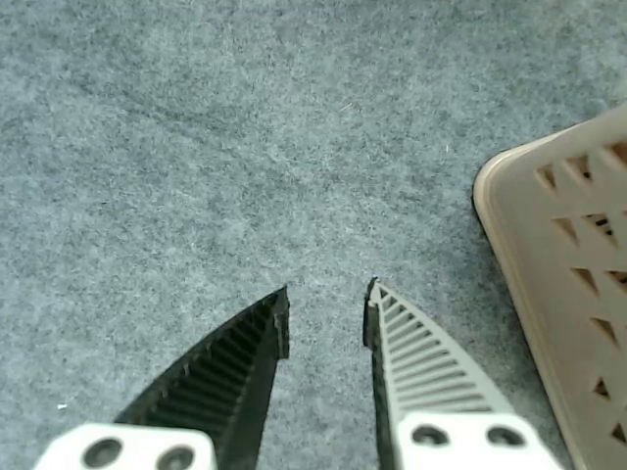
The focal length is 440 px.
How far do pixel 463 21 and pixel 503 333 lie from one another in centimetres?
12.6

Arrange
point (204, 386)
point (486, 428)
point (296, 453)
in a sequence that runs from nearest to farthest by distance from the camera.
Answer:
point (486, 428), point (204, 386), point (296, 453)

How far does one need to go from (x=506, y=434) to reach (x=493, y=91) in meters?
0.145

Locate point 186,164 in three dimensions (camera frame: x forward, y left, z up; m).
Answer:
(0.176, 0.050, 0.028)

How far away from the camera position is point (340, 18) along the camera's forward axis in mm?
179

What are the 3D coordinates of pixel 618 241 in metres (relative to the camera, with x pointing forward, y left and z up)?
(0.107, -0.074, -0.002)

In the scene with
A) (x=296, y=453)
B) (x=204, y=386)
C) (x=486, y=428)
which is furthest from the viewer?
(x=296, y=453)

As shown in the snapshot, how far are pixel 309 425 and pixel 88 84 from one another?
16.0 centimetres

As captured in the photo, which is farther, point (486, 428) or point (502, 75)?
point (502, 75)

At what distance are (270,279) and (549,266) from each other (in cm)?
9.8

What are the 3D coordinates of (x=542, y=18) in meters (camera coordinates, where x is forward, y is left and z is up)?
(0.179, -0.093, 0.088)

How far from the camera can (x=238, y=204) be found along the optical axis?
0.175m

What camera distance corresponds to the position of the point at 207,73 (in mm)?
177

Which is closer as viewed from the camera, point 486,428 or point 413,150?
point 486,428

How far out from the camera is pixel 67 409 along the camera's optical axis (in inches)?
6.74

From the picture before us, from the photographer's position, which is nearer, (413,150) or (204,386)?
(204,386)

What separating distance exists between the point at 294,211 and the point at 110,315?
0.082m

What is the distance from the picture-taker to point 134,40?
0.177 meters

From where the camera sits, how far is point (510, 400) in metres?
0.174

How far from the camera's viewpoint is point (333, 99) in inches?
6.97

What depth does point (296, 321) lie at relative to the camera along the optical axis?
17.4cm

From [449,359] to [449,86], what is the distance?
0.125m

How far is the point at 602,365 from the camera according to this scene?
0.133 metres
